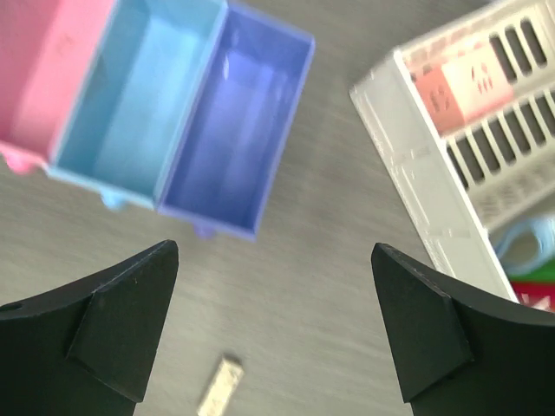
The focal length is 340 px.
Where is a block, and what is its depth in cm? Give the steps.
Location: (469, 87)
Edges: (450, 61), (479, 117)
Apparent size = √((479 - 450)² + (117 - 61)²) = 63 px
Actual size ≈ 5.7 cm
Depth = focal length · actual size / apparent size = 340 · 5.7 / 63 = 30.8 cm
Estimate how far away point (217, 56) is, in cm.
31.6
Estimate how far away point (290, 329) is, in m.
0.333
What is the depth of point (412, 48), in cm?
26.9
